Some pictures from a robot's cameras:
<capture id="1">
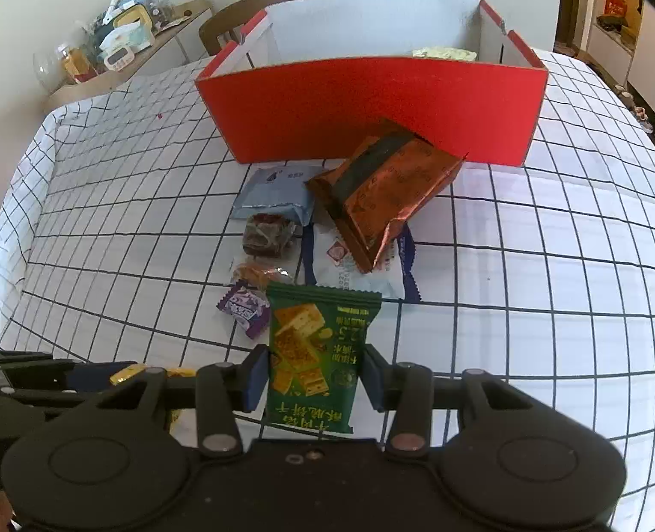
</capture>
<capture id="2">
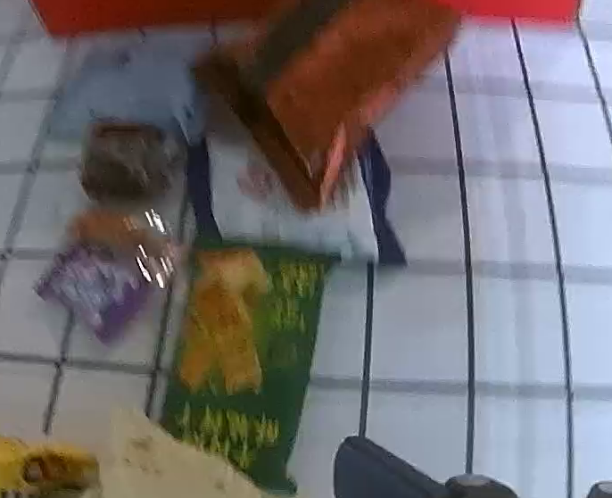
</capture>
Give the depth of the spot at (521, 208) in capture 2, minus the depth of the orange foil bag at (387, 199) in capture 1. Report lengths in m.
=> 0.07 m
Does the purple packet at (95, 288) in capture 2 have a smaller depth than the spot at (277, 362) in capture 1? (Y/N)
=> N
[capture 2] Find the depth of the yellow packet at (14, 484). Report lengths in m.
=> 0.19 m
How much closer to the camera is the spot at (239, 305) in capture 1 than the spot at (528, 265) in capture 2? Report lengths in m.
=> 0.03 m
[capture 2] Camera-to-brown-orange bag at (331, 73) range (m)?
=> 0.24 m
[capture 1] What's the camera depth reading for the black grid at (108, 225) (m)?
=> 0.31 m
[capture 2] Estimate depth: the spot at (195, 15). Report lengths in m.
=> 0.32 m
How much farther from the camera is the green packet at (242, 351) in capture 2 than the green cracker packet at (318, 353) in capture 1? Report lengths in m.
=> 0.09 m
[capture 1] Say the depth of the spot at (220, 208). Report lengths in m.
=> 0.28 m
